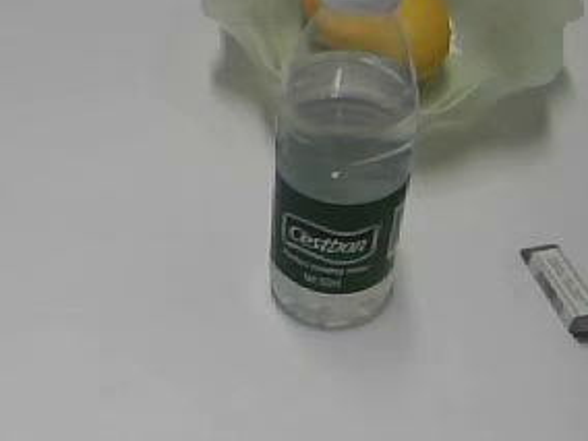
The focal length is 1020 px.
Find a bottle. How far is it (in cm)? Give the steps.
Pixel: (348, 112)
Edges: (278, 118), (413, 138)
Apparent size = √((413 − 278)² + (138 − 118)²) = 136 px
Real size ≈ 5.5 cm
Depth = focal length × real size / apparent size = 1020 × 5.5 / 136 = 41.2 cm
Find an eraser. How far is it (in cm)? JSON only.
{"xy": [555, 274], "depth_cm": 49.1}
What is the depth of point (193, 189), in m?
0.543
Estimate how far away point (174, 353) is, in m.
0.466
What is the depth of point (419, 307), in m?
0.487
